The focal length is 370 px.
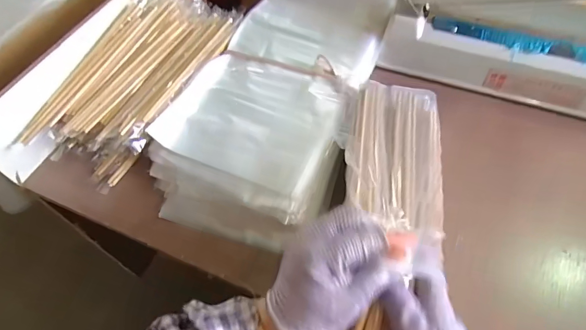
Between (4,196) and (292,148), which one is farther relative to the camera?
(4,196)

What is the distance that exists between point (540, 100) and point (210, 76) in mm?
468

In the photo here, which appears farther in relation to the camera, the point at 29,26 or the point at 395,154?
the point at 29,26

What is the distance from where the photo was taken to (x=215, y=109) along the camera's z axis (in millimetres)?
506

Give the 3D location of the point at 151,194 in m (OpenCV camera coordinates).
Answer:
(-0.185, 0.039, 0.487)

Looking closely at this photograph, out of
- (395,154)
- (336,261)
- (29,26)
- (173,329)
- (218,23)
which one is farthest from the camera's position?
(218,23)

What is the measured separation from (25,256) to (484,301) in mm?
1662

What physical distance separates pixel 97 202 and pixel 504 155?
0.564 metres

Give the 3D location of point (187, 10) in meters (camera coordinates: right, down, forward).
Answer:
(-0.168, -0.245, 0.603)

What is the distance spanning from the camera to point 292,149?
0.462 meters

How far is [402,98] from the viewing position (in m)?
0.496

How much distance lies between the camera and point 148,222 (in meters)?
0.464

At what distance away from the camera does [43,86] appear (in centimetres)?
48.6

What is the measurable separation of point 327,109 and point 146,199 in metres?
0.262

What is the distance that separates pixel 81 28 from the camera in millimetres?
518

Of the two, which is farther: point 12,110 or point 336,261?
point 12,110

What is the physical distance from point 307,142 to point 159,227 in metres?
0.212

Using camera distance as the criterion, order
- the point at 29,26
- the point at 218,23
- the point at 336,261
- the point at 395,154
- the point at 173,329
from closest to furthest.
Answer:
1. the point at 336,261
2. the point at 173,329
3. the point at 395,154
4. the point at 29,26
5. the point at 218,23

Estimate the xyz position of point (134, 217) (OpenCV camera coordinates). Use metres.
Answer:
(-0.199, 0.067, 0.468)

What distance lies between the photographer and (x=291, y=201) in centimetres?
43.3

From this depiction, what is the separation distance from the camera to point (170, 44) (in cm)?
55.5

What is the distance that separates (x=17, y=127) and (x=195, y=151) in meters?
0.230

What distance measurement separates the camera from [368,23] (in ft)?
1.927
